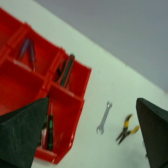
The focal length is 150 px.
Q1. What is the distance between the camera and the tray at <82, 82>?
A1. 0.500 metres.

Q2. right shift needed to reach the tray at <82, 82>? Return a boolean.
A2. False

